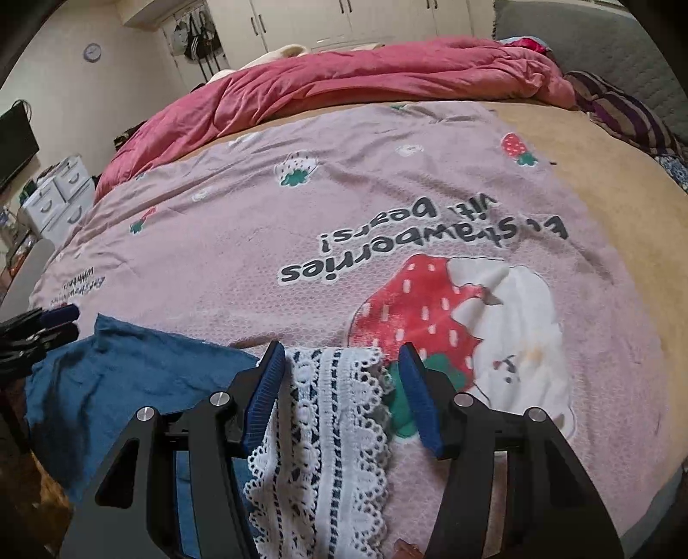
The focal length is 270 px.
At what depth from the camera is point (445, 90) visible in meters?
0.483

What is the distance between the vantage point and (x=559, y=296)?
0.436 ft

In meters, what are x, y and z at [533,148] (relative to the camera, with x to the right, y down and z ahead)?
(0.249, -0.174, 0.241)

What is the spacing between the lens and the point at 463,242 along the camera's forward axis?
0.580 feet

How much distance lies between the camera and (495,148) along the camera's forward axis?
249 mm

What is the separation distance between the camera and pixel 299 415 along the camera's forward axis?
10.1 centimetres

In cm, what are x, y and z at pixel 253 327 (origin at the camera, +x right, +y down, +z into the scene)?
(-6.3, 3.1, 17.8)

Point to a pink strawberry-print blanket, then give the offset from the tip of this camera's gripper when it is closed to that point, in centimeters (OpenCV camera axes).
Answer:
[300, 224], offset (-4.0, -9.2, 11.6)

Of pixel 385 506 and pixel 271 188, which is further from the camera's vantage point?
pixel 271 188

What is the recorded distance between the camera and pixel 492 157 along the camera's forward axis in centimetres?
23.7

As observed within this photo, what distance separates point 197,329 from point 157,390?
0.062 m

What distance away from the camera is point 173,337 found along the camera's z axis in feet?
0.566

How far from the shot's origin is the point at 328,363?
0.361 ft

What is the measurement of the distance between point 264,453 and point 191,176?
482 millimetres

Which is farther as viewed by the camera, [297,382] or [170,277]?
[170,277]

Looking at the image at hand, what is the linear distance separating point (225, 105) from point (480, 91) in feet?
2.345

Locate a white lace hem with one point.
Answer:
[326, 430]

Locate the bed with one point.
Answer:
[602, 181]

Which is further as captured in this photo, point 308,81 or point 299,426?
point 308,81

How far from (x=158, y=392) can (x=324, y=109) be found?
673mm
